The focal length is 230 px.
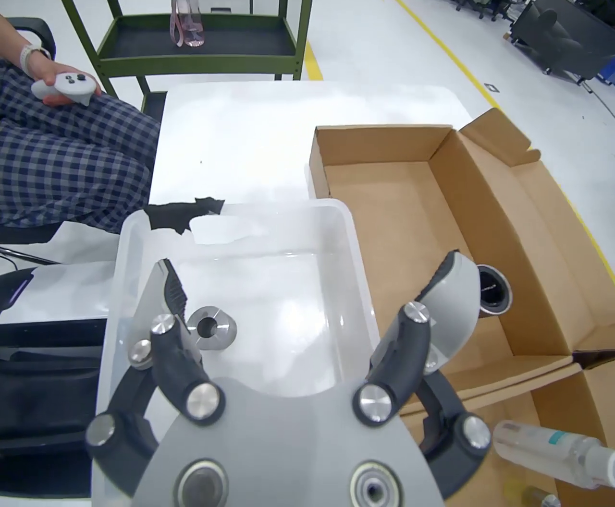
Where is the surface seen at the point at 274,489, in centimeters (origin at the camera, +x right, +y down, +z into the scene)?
(-0.4, 5.0, 4.4)

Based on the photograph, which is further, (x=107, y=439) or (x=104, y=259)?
(x=104, y=259)

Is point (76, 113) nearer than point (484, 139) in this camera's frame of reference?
No

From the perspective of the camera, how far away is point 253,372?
0.779ft

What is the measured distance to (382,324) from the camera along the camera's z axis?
26.2 cm

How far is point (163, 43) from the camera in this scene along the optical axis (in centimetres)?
76.4

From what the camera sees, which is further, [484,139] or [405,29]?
[405,29]

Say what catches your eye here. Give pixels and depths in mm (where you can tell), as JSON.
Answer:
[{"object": "black cylindrical cup", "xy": [493, 290], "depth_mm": 222}, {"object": "clear plastic bin", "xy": [230, 206]}, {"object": "small clear bottle", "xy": [548, 448]}, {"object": "metal bushing", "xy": [212, 327], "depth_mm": 211}, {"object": "brown cardboard box", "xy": [384, 192], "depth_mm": 341}]

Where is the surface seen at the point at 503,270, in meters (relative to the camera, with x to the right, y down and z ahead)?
(0.254, 0.030, 0.266)

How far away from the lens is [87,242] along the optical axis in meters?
0.915

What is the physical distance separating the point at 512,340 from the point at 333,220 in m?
0.267

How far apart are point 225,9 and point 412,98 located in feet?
4.944

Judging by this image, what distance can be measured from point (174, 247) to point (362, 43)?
95.81 inches

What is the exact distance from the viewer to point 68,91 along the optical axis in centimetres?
38.8

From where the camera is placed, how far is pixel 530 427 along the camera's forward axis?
0.192m

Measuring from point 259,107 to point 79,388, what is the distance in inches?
26.78

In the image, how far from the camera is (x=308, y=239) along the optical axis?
27.2 cm

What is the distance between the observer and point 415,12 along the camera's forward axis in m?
2.372
